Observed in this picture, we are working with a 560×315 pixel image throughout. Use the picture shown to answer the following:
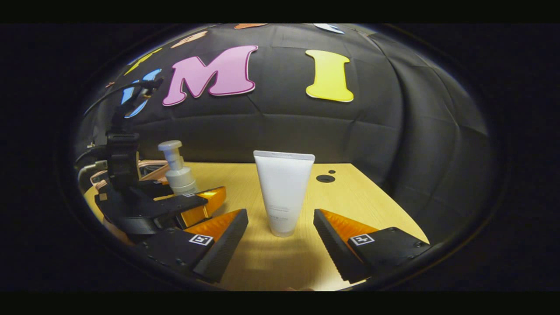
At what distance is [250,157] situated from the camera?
51.7 centimetres

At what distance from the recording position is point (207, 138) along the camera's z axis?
450 mm

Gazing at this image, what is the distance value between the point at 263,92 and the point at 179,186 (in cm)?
38.2

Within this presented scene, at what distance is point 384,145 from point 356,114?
0.825 ft

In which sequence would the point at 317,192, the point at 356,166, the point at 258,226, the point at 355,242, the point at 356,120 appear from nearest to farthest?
the point at 355,242
the point at 258,226
the point at 317,192
the point at 356,120
the point at 356,166

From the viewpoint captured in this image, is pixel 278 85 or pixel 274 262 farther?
pixel 278 85

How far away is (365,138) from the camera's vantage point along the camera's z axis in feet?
1.500

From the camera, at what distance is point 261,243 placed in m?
0.173

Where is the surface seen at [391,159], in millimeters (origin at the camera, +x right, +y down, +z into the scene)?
(619, -52, 524)

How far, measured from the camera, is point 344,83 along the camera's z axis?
12.80 inches

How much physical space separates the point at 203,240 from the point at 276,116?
0.434 m

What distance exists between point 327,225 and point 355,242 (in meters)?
0.042

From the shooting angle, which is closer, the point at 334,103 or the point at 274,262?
the point at 274,262

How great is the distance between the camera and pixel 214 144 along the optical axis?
0.471 metres

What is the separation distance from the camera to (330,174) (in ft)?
1.431

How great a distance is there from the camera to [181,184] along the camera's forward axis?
0.532 ft

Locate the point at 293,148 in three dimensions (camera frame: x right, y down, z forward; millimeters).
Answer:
(49, -85, 494)

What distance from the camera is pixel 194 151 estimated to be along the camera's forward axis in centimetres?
48.6

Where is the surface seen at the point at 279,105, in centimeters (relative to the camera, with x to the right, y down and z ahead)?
(-0.2, -23.2, 39.0)

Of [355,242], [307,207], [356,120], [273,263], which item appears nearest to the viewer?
[355,242]

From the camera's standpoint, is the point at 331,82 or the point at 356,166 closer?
the point at 331,82

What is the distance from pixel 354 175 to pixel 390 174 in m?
0.353

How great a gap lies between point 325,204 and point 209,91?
53.7cm
